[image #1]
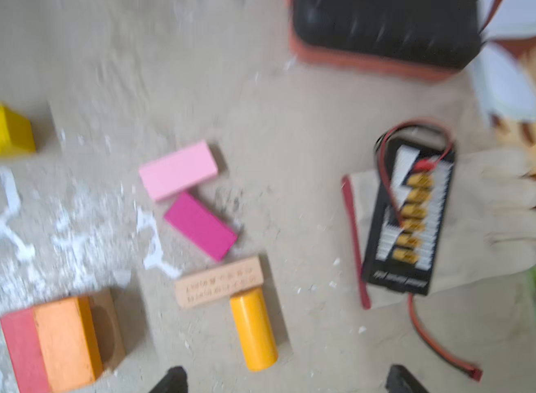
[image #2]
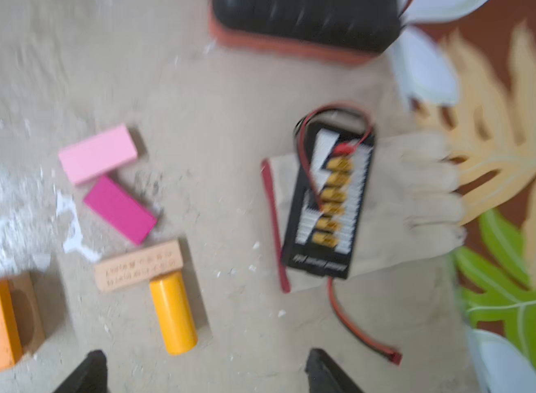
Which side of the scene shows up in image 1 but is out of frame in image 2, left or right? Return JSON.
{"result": "left"}
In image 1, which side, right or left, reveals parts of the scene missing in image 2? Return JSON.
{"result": "left"}
